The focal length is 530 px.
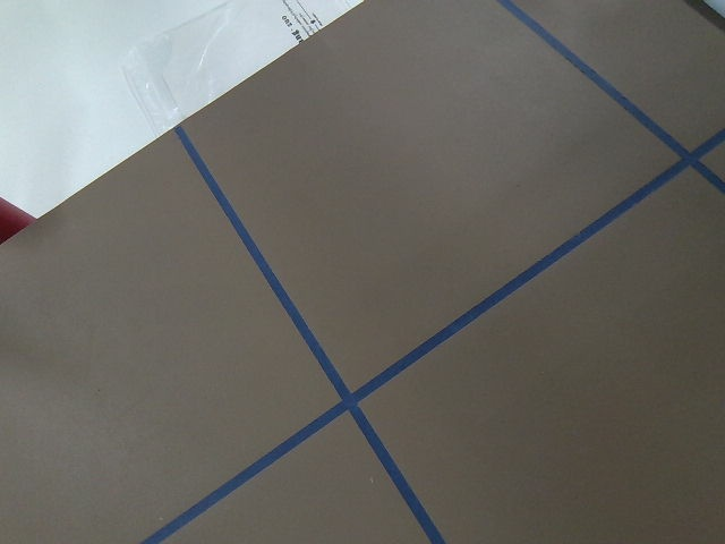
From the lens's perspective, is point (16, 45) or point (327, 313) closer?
point (327, 313)

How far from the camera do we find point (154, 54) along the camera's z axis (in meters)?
0.837

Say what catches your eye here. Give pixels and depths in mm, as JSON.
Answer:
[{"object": "bag", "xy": [192, 58], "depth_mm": 818}]

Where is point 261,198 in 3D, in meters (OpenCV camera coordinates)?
(-0.113, -0.084, 0.583)

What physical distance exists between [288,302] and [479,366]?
7.81 inches

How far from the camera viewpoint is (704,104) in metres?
0.522

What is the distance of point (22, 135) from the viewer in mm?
834

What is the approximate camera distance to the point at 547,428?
0.449 metres

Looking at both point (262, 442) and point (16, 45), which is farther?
point (16, 45)

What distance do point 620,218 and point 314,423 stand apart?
0.347 metres

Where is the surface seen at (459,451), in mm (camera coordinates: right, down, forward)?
(83, 153, 456)

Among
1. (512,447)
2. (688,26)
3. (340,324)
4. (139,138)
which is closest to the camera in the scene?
(512,447)

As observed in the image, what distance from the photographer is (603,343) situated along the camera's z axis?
0.463 m

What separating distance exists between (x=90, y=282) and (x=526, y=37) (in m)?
0.560

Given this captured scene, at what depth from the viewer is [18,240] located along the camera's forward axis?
0.626 meters

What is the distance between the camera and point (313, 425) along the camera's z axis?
1.599 feet

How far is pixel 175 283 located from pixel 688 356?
497mm

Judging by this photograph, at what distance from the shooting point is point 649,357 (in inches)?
17.82
